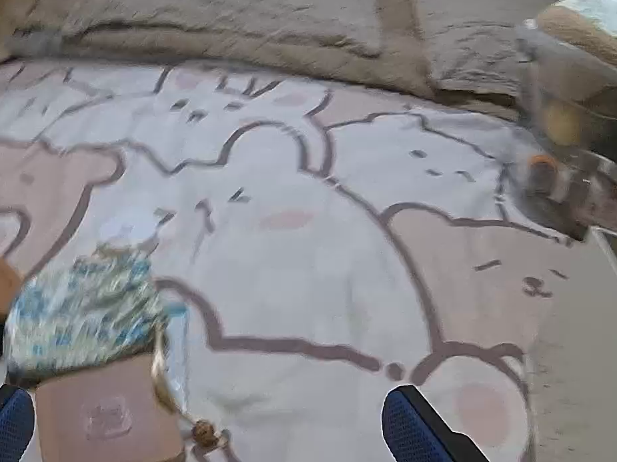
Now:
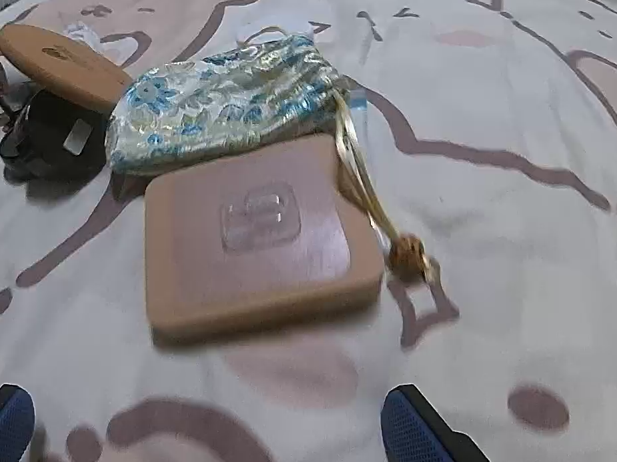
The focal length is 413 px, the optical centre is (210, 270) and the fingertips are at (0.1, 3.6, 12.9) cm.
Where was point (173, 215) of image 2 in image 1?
[54, 414]
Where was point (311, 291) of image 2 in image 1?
out of view
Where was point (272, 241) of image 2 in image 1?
[115, 433]
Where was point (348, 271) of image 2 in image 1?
[161, 451]
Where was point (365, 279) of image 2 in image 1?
[172, 455]
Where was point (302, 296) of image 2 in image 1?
out of view
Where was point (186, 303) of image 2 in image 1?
out of view
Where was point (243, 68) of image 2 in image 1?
[97, 289]
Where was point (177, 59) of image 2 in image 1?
[51, 250]
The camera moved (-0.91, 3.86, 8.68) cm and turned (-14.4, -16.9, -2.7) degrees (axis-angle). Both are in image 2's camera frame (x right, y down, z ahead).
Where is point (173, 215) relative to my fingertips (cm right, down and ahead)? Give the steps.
In image 1: (54, 414)
Lens distortion: too large to triangulate
Estimated depth ≈ 14.2 cm
Right of the camera = (x - centre x) × depth / focal length = (173 - 210) × 14.2 / 413 = -1.3 cm
Down from the camera = (y - centre y) × depth / focal length = (215 - 270) × 14.2 / 413 = -1.9 cm
Offset = (right, down, depth) - fingertips = (-1.3, -1.9, 14.2) - (0.1, 3.6, 12.9) = (-1.4, -5.5, 1.3) cm
Between the fingers? no
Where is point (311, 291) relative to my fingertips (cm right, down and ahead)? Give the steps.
In image 1: out of view, so can't triangulate
Estimated depth ≈ 11.5 cm
Right of the camera = (x - centre x) × depth / focal length = (311 - 210) × 11.5 / 413 = 2.8 cm
Down from the camera = (y - centre y) × depth / focal length = (291 - 270) × 11.5 / 413 = 0.6 cm
Offset = (right, down, depth) - fingertips = (2.8, 0.6, 11.5) - (0.1, 3.6, 12.9) = (2.7, -3.0, -1.4) cm
Between the fingers? no
